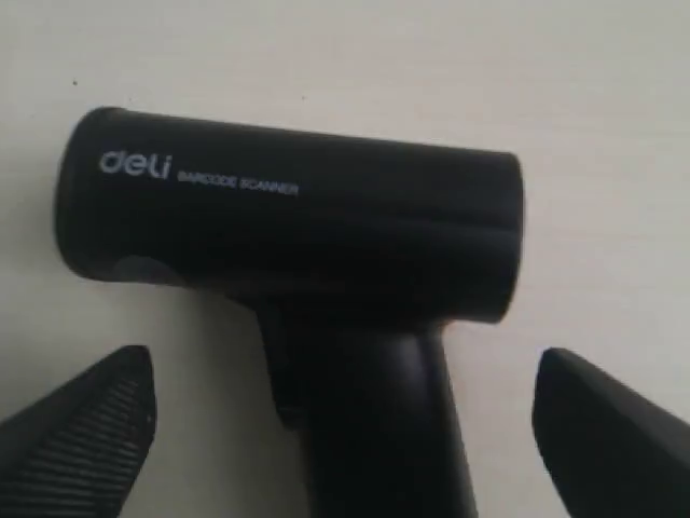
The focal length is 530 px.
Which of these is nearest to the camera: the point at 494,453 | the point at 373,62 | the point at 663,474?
the point at 663,474

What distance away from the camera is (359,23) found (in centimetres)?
19.4

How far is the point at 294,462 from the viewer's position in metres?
0.161

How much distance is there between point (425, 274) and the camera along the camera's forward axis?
11.1 centimetres

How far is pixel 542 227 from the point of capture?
0.556ft

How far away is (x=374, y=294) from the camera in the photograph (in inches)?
4.51

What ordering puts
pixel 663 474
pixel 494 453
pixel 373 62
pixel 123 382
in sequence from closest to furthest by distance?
pixel 663 474 < pixel 123 382 < pixel 494 453 < pixel 373 62

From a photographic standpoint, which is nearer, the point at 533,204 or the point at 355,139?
the point at 355,139

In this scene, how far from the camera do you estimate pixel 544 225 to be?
0.170 meters

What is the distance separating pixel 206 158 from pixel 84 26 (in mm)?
131

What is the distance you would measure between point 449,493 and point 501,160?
0.074 m

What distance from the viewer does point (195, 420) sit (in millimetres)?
167

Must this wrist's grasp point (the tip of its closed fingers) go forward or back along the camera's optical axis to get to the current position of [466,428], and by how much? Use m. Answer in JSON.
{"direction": "forward", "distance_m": 0.039}

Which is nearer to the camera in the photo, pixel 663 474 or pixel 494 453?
pixel 663 474

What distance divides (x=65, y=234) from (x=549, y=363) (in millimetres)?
108

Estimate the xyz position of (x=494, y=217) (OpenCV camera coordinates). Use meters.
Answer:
(0.031, -0.004, 0.110)

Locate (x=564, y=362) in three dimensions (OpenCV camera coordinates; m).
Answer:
(0.045, 0.025, 0.108)

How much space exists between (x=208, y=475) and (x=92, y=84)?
5.66 inches

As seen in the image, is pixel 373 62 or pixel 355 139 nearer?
pixel 355 139

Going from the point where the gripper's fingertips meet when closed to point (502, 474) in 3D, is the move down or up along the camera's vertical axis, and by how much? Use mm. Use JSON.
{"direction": "down", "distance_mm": 35}

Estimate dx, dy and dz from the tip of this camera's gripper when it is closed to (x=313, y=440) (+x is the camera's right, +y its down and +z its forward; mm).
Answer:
(-8, 12, 1)

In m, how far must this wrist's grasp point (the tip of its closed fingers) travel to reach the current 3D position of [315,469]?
0.020

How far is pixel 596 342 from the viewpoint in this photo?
16.1cm

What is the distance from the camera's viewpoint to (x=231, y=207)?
11.3 centimetres

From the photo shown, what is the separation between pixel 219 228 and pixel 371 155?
0.037m

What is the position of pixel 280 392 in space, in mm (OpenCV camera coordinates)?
(-15, 37, 128)

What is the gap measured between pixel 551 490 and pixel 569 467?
0.058 m
